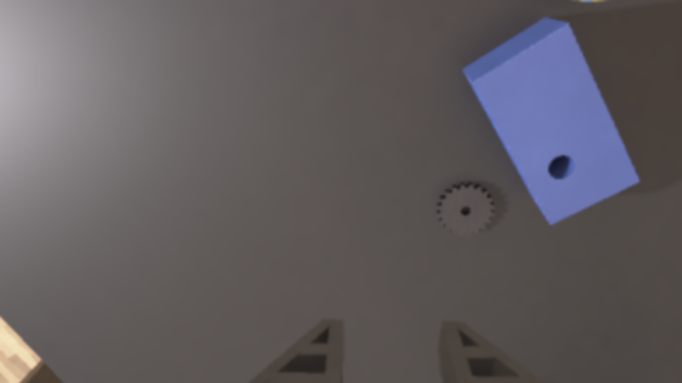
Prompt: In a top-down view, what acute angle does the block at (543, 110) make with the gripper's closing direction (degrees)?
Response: around 56 degrees

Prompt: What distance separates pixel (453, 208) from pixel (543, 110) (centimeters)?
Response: around 10.3 cm

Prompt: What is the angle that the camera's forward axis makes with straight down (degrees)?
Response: around 23 degrees

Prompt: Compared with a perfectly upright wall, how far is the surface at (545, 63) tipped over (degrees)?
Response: around 90 degrees

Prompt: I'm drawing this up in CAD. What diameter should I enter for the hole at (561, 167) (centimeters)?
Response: around 1.6 cm

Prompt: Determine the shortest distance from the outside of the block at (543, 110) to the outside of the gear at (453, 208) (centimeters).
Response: around 2.5 cm

